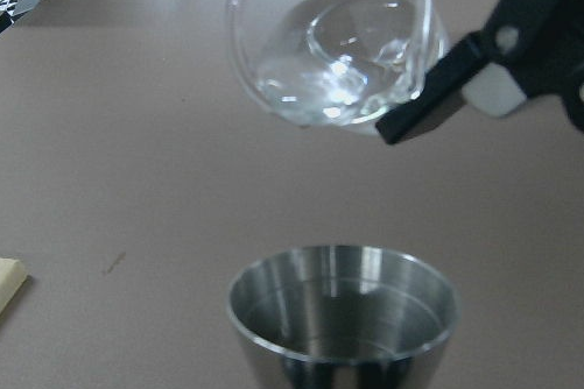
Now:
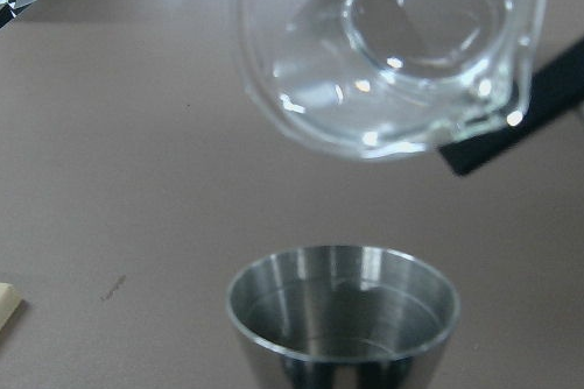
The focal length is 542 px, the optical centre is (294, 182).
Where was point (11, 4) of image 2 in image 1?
[9, 11]
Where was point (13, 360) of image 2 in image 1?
[21, 328]
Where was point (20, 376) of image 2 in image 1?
[28, 342]
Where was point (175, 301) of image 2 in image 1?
[172, 273]
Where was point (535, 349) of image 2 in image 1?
[502, 307]
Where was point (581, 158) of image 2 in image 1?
[548, 141]
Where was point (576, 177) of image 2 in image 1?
[544, 158]
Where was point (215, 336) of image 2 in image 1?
[209, 302]
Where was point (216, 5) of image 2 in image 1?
[208, 8]
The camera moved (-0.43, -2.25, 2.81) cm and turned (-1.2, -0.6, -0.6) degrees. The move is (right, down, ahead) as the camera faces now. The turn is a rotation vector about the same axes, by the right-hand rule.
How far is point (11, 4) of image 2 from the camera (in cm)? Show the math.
Match in image 1: (9, 11)
Lens distortion: small
Corrected for the turn = (9, 11) rotated by (1.2, 0.6, 0.6) degrees = (16, -4)
Shift in y = -4 - 4 = -8 px, too small to triangulate
Depth ≈ 94.7 cm
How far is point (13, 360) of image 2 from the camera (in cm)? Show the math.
Match in image 1: (21, 328)
Lens distortion: small
Corrected for the turn = (21, 328) rotated by (1.2, 0.6, 0.6) degrees = (28, 312)
Shift in y = 312 - 360 = -48 px
Pixels from centre = 312 - 182 = 130 px
Depth = (focal length · move down - pixels from centre · move ahead) / shift = (542 · (-2.25) - 130 · 2.81) / (-48) = (-1219.5 - 365.3) / (-48) = -1584.8 / (-48) = 33.0 cm
